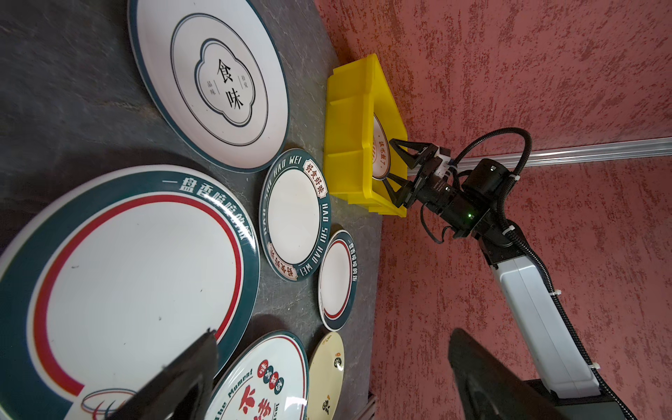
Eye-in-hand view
The estimated depth of point (519,54) from the camera is 48 cm.
Of the pair point (498,183) and point (394,355), the one farther out is point (394,355).
In this photo, of point (448,271) and point (410,46), the one closer to the camera is point (410,46).
When point (491,346) and point (335,227) are compared by distance to the camera, the closer is point (335,227).
The direct distance between point (448,271) and point (498,183) works out to 43 cm.
